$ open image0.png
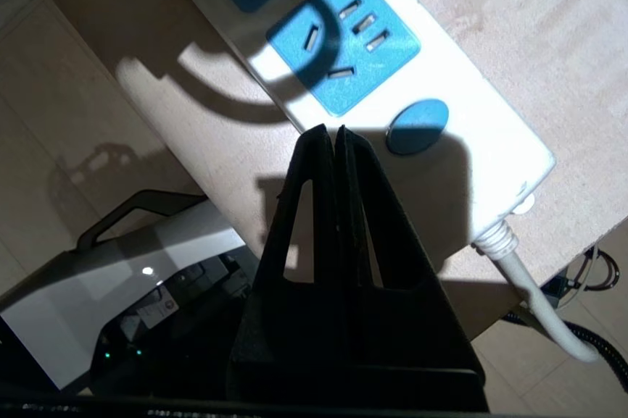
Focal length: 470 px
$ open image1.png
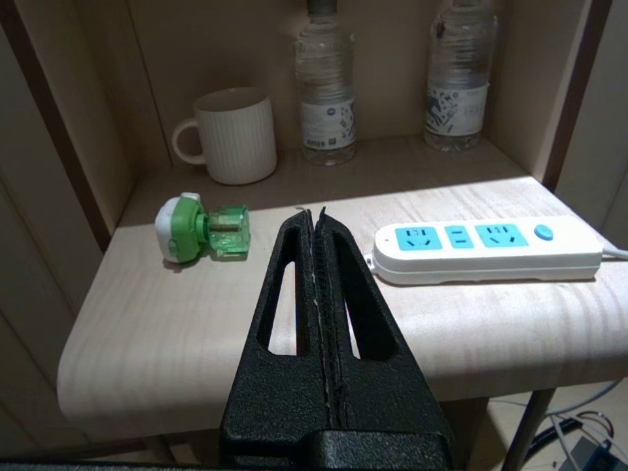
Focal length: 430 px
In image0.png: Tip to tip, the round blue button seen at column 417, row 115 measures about 2.0 cm.
